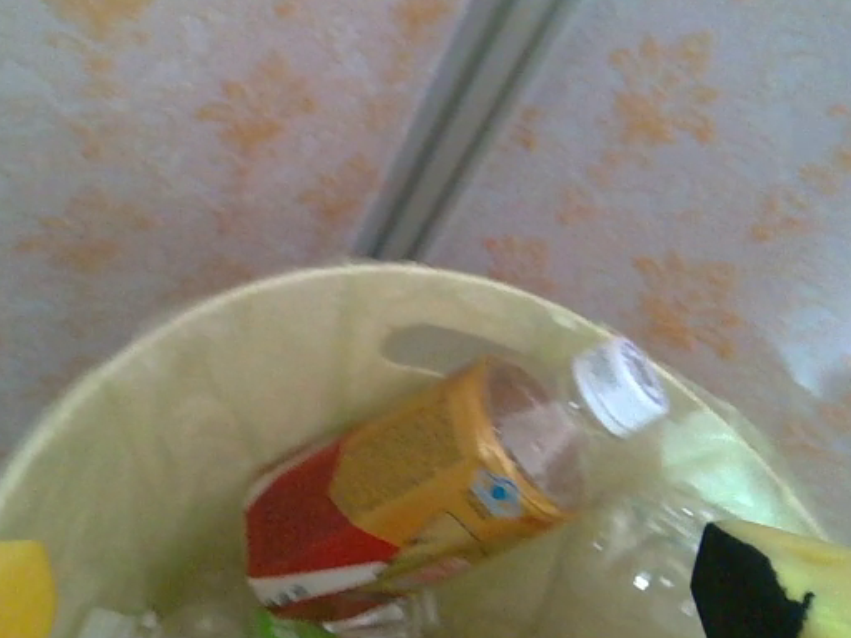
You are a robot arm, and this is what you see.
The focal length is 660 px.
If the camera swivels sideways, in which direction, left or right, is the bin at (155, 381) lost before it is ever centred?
right
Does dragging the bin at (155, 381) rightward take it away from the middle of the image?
no
